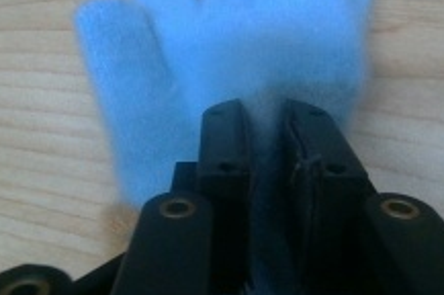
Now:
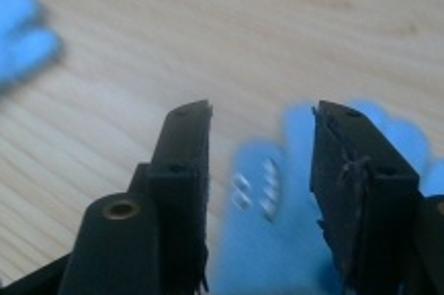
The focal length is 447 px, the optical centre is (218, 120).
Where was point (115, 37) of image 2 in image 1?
out of view
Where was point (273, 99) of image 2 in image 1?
out of view
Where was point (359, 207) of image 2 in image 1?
on the gripper
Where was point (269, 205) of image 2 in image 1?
out of view
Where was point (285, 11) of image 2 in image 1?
out of view
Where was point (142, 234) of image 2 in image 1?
on the gripper
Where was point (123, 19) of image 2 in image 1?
out of view
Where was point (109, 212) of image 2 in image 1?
on the gripper
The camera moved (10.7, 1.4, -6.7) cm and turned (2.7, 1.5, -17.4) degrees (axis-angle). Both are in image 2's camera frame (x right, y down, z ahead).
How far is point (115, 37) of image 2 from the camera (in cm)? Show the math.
Same point in image 1: out of view, so can't triangulate
Depth by eye ≈ 20.9 cm
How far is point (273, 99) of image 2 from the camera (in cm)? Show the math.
Same point in image 1: out of view, so can't triangulate
Depth by eye ≈ 19.3 cm
